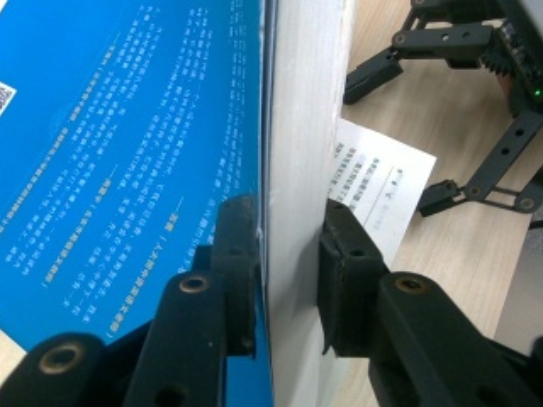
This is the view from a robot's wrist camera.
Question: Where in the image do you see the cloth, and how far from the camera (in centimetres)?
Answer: not visible

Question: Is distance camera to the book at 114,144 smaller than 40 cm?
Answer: yes

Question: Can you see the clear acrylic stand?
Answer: no

